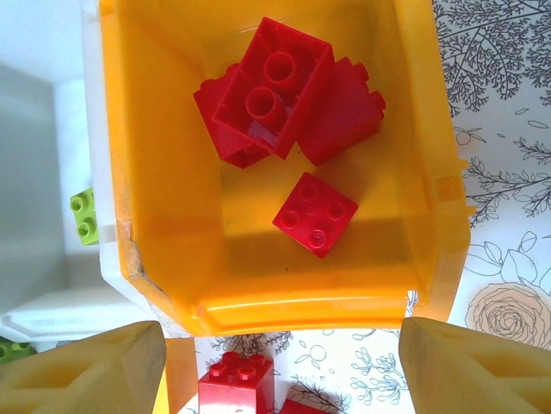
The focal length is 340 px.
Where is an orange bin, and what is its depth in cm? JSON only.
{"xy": [164, 172], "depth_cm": 14.8}
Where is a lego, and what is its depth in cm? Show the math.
Location: (315, 214)
Edges: (288, 196), (342, 233)
Apparent size = sqrt((342 - 288)^2 + (233 - 196)^2) = 65 px
True size ≈ 3.1 cm
Distance from the camera = focal length * true size / apparent size = 340 * 3.1 / 65 = 16.2 cm
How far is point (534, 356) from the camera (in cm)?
6.7
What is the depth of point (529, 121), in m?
0.162
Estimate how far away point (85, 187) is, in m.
0.228
